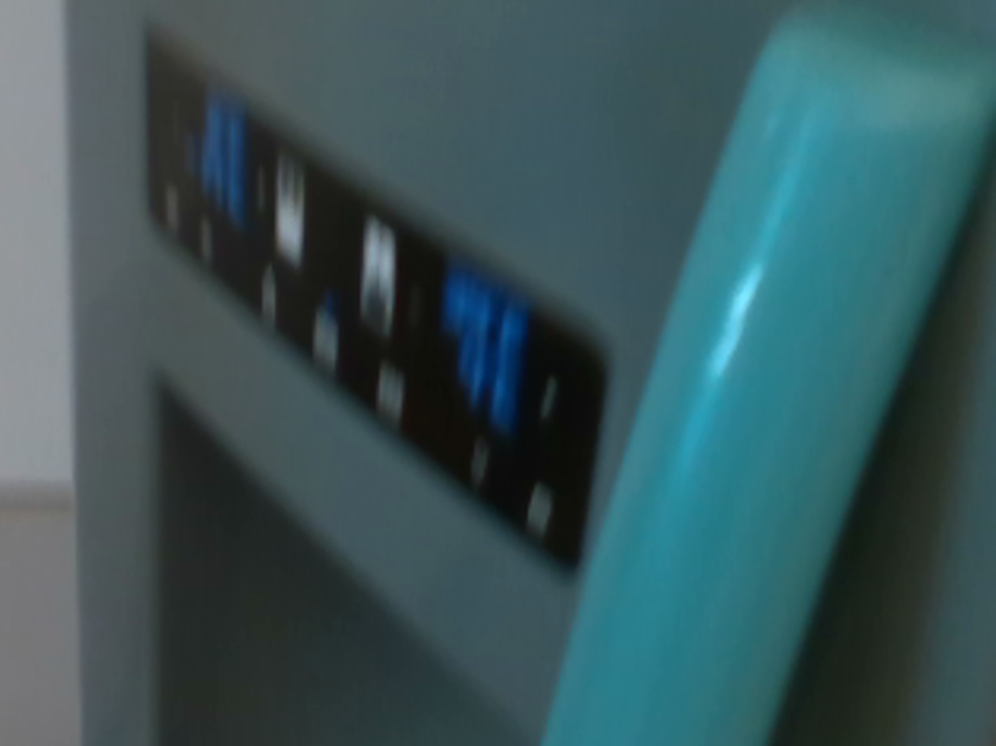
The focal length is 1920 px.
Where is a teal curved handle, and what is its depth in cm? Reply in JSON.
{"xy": [864, 128], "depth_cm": 15.6}
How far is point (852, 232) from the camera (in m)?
0.158
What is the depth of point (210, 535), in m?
0.300
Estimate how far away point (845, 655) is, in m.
0.179
